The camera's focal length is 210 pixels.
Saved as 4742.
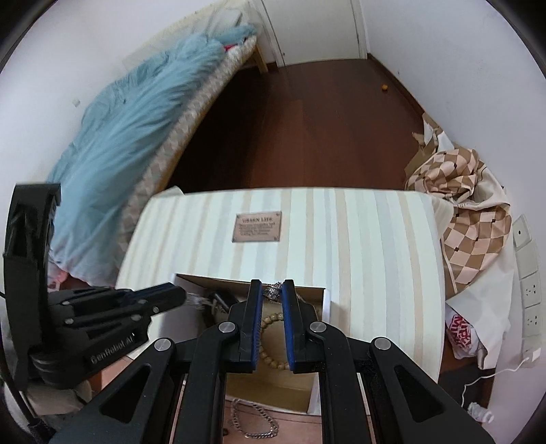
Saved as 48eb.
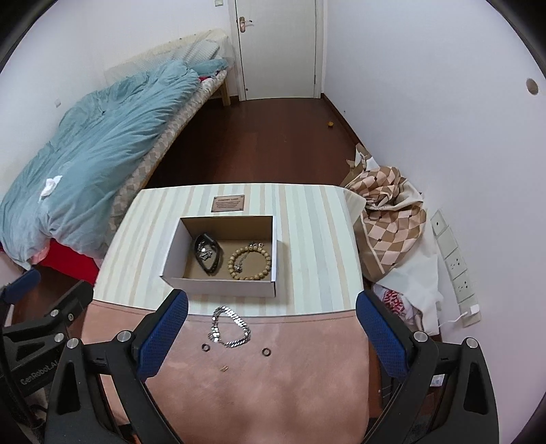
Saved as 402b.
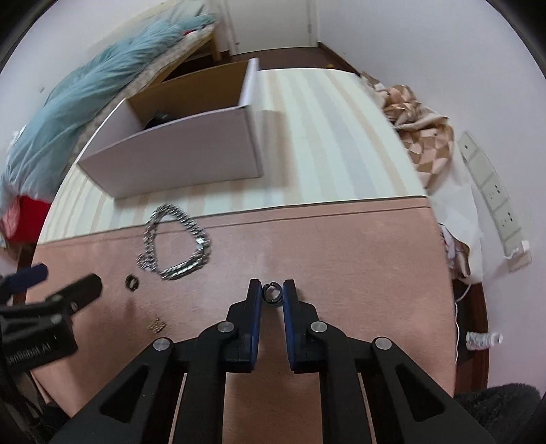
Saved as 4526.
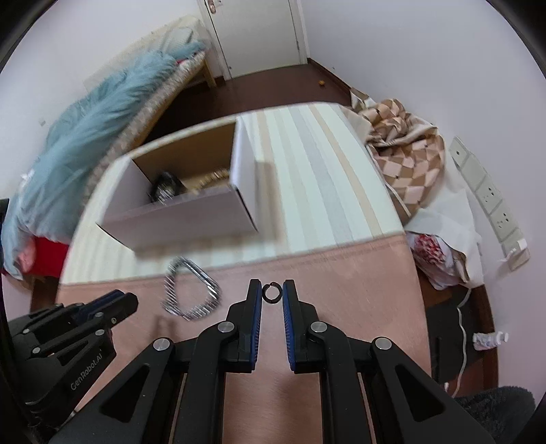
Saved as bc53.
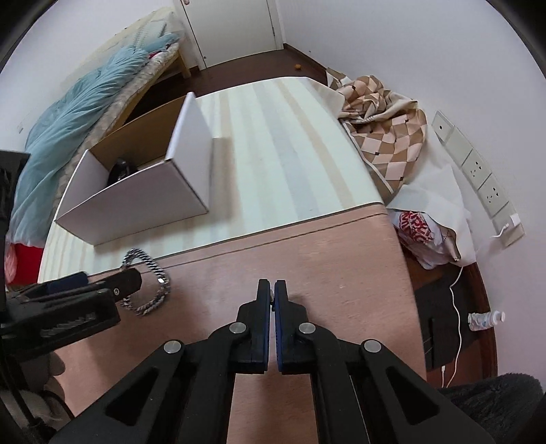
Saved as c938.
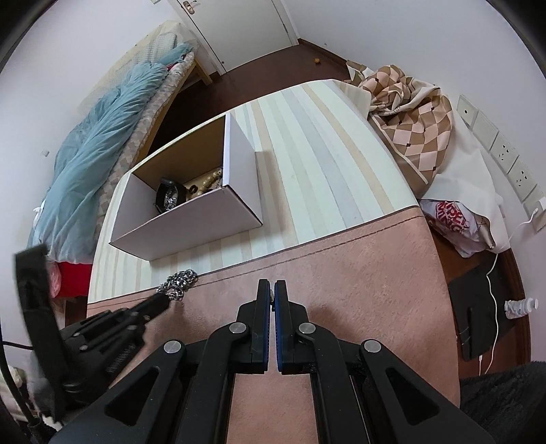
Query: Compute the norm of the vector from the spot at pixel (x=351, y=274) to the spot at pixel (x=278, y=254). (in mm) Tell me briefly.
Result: They're about 68 millimetres apart.
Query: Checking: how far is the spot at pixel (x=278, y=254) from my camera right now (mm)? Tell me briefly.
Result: Maybe 194 millimetres.
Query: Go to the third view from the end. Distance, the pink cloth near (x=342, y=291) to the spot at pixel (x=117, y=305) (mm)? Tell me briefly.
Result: About 191 millimetres, straight-line.
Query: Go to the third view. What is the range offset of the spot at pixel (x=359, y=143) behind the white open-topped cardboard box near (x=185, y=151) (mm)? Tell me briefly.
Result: Around 43 millimetres deeper.
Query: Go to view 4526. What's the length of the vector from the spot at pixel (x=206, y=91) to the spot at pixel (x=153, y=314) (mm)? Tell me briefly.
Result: I'd say 2282 millimetres.
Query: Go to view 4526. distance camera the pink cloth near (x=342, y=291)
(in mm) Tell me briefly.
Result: 172 millimetres or so.
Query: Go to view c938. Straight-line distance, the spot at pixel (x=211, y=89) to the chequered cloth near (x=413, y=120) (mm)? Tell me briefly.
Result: My estimate is 1890 millimetres.
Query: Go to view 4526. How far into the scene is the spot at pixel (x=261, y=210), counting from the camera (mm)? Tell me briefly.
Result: 234 millimetres.
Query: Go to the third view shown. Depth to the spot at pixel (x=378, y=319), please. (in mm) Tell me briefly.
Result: I'd say 116 millimetres.
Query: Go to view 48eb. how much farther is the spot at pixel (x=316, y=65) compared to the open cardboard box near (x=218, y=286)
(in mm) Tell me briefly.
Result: By about 1398 millimetres.
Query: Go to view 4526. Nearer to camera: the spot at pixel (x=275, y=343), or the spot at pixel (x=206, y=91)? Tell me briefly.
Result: The nearer one is the spot at pixel (x=275, y=343).
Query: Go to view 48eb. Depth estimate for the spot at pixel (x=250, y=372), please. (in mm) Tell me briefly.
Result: Maybe 268 millimetres.
